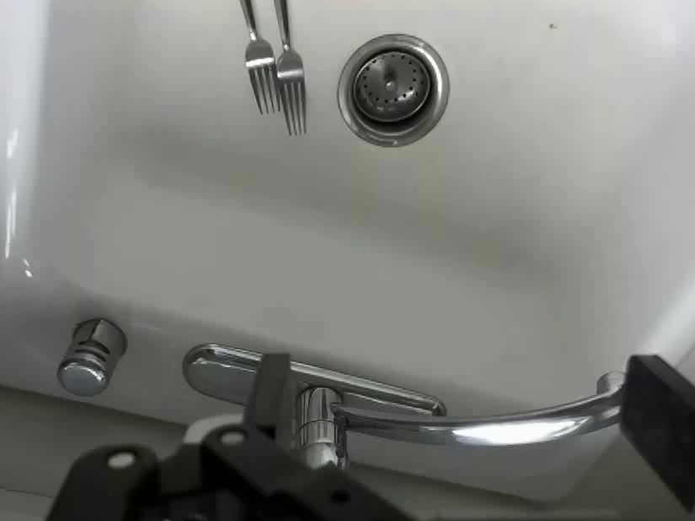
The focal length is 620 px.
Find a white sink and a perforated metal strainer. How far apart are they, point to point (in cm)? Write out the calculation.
White sink: at (201, 231), depth ≈ 65.5 cm
Perforated metal strainer: at (391, 89), depth ≈ 63.6 cm
Offset across the image ≈ 24.5 cm
Depth offset = 65.5 - 63.6 = 1.9 cm
Straight-line distance = sqrt(offset across the image^2 + depth offset^2) = sqrt(24.5^2 + 1.9^2) = 24.6 cm
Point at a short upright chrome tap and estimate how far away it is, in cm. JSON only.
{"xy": [320, 429], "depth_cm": 53.6}
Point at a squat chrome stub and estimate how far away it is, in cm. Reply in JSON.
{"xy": [94, 355], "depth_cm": 50.8}
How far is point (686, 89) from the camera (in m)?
0.616
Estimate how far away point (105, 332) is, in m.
0.531
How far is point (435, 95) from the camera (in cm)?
64.0
